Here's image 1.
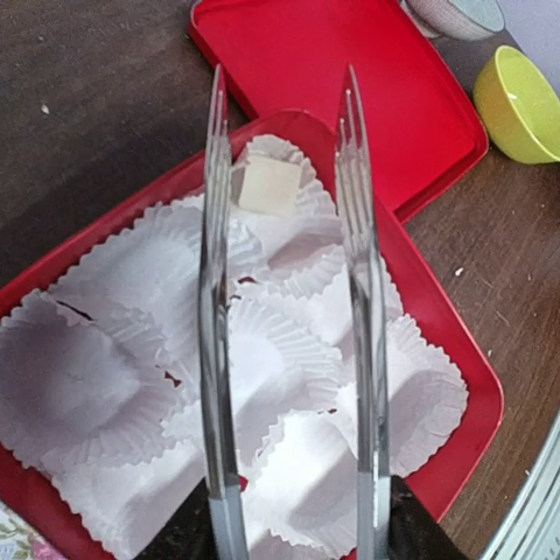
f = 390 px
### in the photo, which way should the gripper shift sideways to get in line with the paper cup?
Left.

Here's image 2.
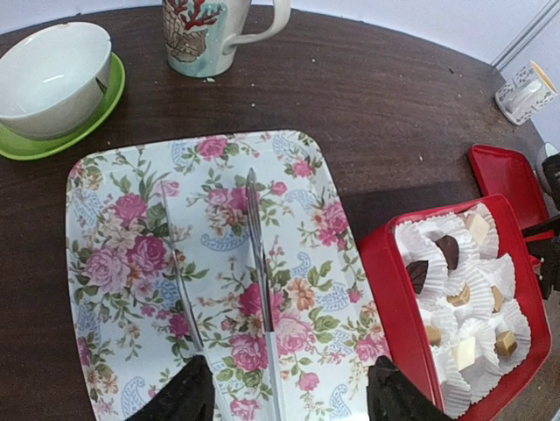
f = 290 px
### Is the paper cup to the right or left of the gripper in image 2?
Right.

